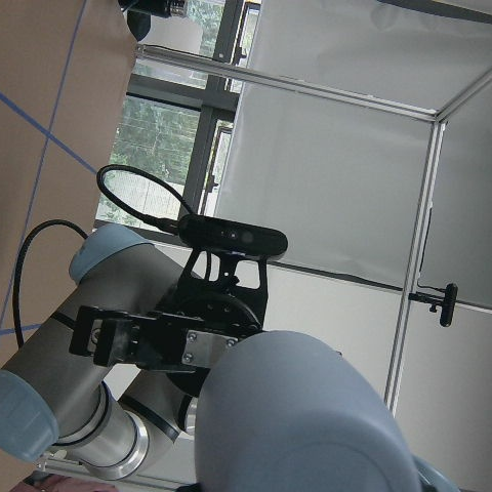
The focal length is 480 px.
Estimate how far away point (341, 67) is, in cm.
289.0
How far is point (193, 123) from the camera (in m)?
2.98
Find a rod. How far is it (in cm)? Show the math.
Pixel: (158, 53)
Opposite edges: (135, 49), (434, 117)
Size in pixels = sqrt((434 - 135)^2 + (117 - 49)^2) = 307 px
Actual size ≈ 89.3 cm
Distance = focal length * actual size / size in pixels = 480 * 89.3 / 307 = 139.6 cm
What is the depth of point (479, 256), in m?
2.78
